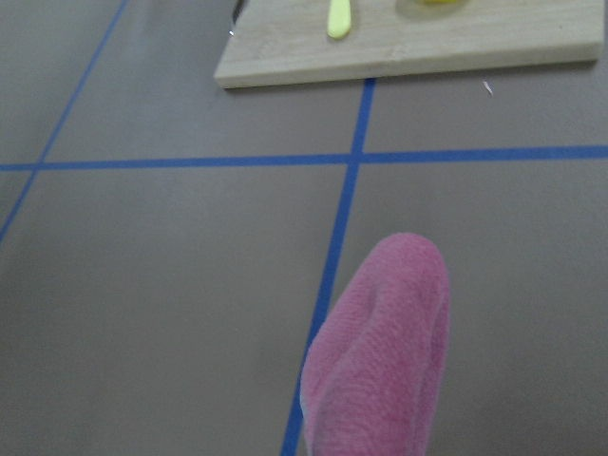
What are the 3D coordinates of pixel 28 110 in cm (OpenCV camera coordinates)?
(-36.8, -15.4, 58.3)

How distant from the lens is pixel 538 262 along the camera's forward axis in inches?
10.37

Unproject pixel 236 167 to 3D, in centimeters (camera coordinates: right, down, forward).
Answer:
(-6.2, -5.3, 39.3)

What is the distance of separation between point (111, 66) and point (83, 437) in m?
0.430

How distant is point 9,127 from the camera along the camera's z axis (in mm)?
583

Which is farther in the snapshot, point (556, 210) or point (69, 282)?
point (69, 282)

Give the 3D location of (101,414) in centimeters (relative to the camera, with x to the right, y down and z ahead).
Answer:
(-15.6, 14.4, 33.6)

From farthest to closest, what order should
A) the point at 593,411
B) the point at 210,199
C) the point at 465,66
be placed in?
1. the point at 210,199
2. the point at 465,66
3. the point at 593,411

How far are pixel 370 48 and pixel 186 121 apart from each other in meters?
0.197

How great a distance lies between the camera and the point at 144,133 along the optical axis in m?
0.466

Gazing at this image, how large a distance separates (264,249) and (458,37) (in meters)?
0.224

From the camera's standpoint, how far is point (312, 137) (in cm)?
37.3

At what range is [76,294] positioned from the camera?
40.2 cm

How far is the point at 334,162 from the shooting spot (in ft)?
1.158

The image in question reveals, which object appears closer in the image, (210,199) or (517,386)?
(517,386)

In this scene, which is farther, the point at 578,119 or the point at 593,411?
the point at 578,119

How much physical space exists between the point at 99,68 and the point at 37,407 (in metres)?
0.404

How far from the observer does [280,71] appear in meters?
0.405

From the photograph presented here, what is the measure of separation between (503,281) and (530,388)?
61mm

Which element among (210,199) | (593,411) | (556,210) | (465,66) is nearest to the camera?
(593,411)

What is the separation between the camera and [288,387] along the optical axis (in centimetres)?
28.9

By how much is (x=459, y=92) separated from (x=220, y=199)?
0.697 feet

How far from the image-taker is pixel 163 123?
0.461m
